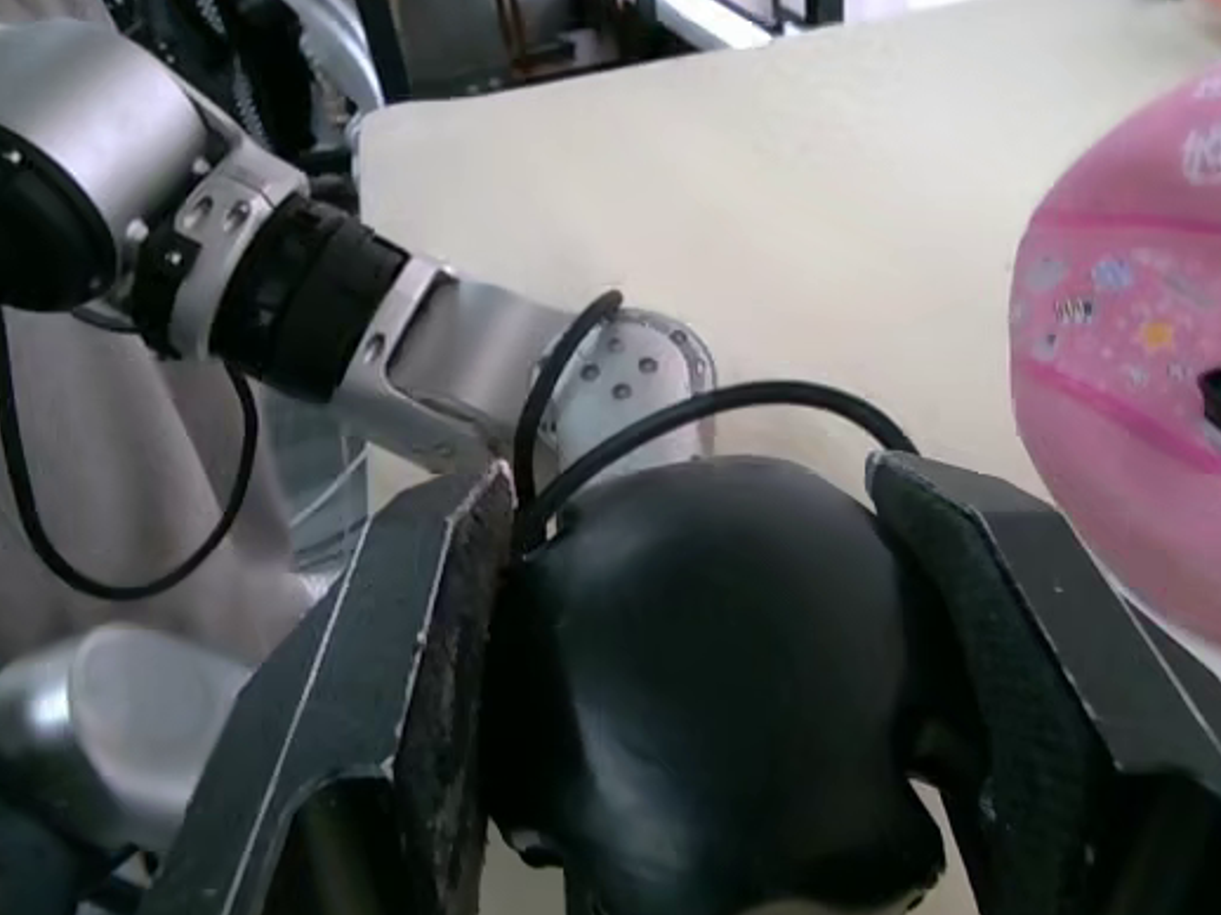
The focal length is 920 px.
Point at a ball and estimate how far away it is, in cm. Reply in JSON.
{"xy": [1189, 295], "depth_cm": 21.9}
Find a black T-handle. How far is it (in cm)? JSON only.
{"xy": [705, 722], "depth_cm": 7.1}
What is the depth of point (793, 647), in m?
0.073
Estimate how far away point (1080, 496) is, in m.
0.258
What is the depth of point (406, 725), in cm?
6.1
